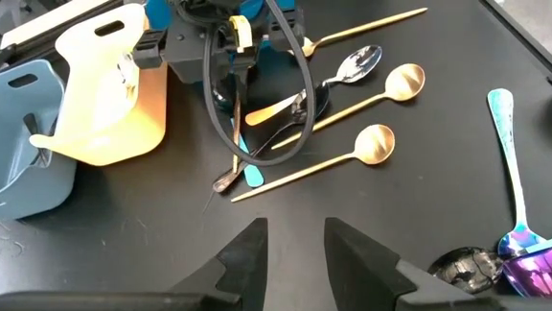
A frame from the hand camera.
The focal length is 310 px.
(1) If this photo were rotated 180 degrees, would the silver spoon at 362,60 end up left of centre?
Solution: yes
(2) Coming at the silver spoon at 362,60 from the side opposite the purple spoon at 537,274: is that the right or left in the camera image?
Solution: left
(3) Would the purple spoon at 537,274 survive a crop that discards the left half of the image?
Solution: yes
(4) Would a student be correct in claiming the camera is closer to the purple spoon at 537,274 than to the silver spoon at 362,60?
Solution: yes
